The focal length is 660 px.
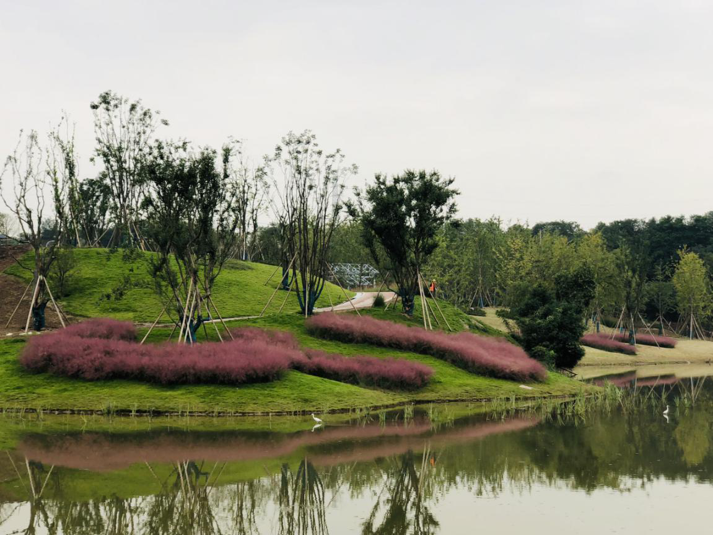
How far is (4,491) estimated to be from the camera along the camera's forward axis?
12297mm

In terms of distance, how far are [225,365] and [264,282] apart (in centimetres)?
2665

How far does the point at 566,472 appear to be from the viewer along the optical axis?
1509cm

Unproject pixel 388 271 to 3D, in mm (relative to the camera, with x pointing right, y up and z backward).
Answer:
(2093, -246, -43875)

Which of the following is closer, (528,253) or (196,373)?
(196,373)

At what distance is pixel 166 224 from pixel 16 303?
652 inches

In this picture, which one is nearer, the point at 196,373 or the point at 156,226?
the point at 196,373

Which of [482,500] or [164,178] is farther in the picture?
[164,178]

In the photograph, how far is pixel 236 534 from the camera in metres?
10.4

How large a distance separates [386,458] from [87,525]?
7491 millimetres

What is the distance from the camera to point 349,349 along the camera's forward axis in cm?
3159

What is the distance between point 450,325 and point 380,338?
10.9m

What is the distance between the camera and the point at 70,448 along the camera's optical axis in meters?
16.0

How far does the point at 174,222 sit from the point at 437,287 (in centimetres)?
4888

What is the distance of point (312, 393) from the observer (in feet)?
78.8

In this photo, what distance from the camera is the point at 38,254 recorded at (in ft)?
101

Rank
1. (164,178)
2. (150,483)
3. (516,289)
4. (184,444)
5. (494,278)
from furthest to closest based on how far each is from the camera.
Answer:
1. (494,278)
2. (516,289)
3. (164,178)
4. (184,444)
5. (150,483)

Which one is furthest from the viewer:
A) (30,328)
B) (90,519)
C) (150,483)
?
(30,328)

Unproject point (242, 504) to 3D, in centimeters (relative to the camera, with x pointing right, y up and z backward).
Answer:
(-207, -430, -1204)

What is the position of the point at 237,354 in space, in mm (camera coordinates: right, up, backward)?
(-4423, -3225, -24625)

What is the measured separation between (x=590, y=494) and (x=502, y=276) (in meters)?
56.7

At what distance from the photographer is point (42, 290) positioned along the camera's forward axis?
32.7m

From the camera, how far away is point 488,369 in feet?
104
